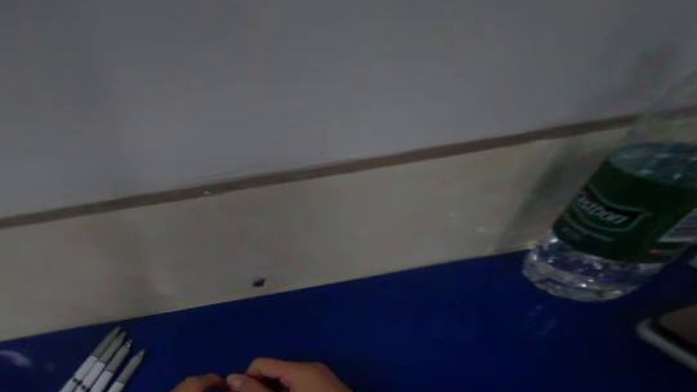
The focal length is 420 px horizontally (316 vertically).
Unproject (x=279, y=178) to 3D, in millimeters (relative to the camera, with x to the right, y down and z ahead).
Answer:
(-62, -21, 395)

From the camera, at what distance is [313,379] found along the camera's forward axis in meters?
0.295

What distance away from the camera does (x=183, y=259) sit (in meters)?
0.404

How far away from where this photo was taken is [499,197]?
0.542 m

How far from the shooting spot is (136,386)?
0.321 meters

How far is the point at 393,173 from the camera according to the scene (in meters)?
0.453

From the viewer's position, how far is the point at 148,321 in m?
0.413

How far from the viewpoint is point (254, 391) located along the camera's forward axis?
281 millimetres

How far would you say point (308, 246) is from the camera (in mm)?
465

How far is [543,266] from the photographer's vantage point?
0.521m
